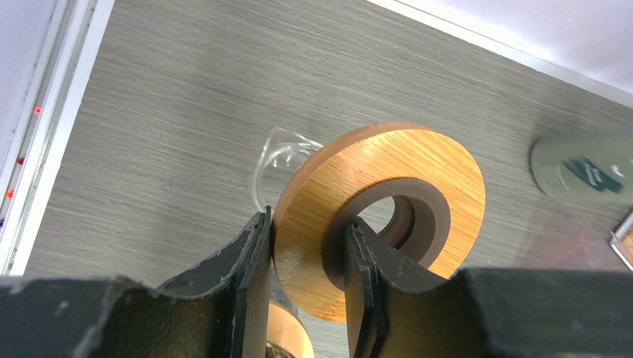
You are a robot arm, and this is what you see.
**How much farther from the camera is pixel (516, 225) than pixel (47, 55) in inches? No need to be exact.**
Compared with pixel (47, 55), pixel (516, 225) is farther from the lens by 3 inches.

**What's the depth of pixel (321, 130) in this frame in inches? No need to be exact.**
By my estimate, pixel (321, 130) is 15 inches from the camera.

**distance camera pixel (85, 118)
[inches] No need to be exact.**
Pixel (85, 118) is at a depth of 14 inches.

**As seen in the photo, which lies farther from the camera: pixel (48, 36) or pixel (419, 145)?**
For pixel (48, 36) versus pixel (419, 145), the deeper object is pixel (48, 36).

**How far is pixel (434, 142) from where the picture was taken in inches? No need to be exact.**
In camera coordinates, pixel (434, 142) has a depth of 5 inches.

